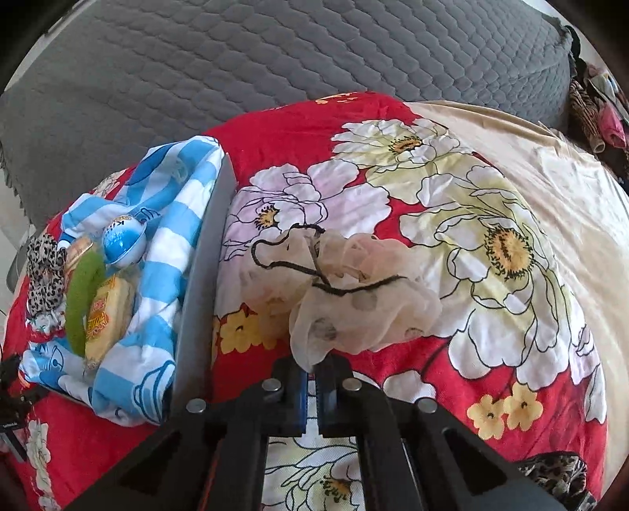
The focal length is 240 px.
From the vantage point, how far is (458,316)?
0.379 ft

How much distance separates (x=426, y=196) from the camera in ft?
0.552

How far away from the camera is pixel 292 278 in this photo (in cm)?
10.7

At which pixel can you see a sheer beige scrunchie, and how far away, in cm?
(354, 295), 8.6 cm

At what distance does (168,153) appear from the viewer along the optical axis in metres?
0.172

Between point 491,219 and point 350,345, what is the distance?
0.471 ft

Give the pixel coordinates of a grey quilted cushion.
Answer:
(315, 55)

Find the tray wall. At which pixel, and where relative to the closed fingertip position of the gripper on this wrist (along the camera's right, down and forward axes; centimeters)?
(201,283), offset (-7.0, -3.1, 1.0)

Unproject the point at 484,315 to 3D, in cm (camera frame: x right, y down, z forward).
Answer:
(9.9, 2.3, 11.1)

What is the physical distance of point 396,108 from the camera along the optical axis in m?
0.264

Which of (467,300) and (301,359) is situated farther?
(467,300)

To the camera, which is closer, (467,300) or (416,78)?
(467,300)

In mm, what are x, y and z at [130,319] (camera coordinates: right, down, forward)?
(-147, 36, 153)

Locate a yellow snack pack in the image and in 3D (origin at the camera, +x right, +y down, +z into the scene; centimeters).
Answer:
(106,311), at (-15.4, 2.7, 13.1)

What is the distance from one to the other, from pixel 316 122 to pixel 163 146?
188 mm

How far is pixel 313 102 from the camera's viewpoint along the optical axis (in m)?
0.319

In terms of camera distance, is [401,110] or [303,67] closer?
[401,110]

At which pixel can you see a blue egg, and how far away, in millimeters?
(122,240), 161 millimeters

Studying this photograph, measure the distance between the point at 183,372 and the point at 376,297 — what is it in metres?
0.095

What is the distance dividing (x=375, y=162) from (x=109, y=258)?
0.834ft

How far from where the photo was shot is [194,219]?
149 mm

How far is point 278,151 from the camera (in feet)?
0.801
